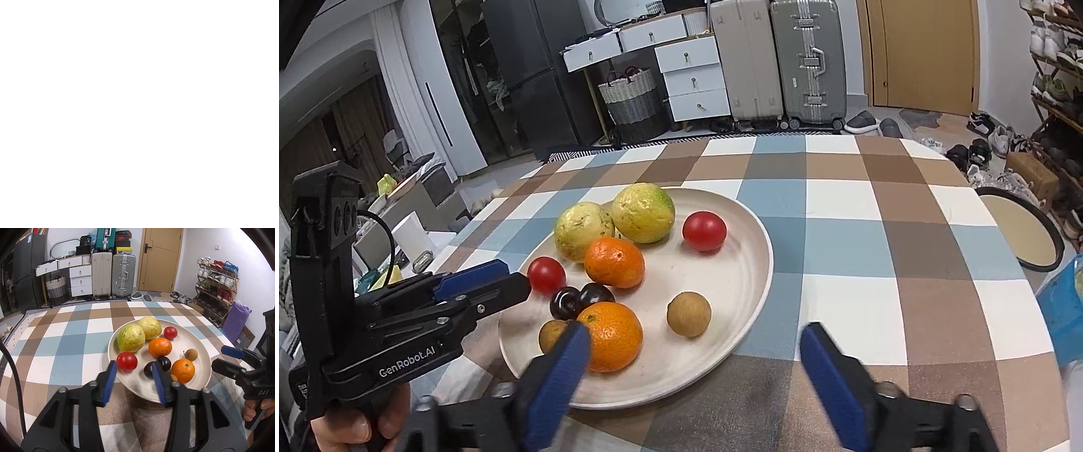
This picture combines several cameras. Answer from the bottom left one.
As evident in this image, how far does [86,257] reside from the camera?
3.611 feet

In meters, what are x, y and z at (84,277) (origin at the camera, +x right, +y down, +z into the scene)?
(-0.744, -0.862, 1.267)

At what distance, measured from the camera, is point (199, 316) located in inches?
15.08

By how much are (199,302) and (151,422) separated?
1.722 meters

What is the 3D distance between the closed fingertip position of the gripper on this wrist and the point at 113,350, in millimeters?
60

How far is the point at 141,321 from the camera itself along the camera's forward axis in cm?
20.8

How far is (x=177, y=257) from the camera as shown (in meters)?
1.748

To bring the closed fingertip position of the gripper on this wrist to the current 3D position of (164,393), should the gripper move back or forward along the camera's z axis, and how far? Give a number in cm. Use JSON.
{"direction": "back", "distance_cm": 6.3}

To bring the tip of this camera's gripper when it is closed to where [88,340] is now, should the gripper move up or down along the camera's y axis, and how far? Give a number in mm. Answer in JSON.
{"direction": "up", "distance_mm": 24}

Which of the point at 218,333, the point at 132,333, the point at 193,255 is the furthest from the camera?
the point at 193,255

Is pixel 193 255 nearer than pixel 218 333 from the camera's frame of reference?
No

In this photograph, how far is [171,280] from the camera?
6.971 feet

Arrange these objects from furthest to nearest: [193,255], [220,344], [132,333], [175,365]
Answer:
[193,255] → [220,344] → [132,333] → [175,365]

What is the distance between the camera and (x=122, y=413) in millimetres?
113

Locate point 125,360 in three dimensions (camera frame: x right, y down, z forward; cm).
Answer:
(-1.2, 3.4, 14.1)

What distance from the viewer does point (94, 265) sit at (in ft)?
3.911

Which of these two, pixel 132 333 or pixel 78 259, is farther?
pixel 78 259

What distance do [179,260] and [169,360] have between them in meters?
2.570

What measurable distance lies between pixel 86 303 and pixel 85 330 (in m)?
1.394

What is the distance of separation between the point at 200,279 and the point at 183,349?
6.024 feet

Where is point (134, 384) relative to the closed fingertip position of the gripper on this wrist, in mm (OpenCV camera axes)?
(1, 37, 15)

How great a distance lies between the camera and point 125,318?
0.299 m

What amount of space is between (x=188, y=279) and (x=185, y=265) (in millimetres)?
376

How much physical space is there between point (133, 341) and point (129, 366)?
4.3 cm

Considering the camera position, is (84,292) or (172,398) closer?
(172,398)

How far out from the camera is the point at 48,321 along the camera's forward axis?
0.831ft

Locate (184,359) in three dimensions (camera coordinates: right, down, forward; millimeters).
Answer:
(79, 38, 150)
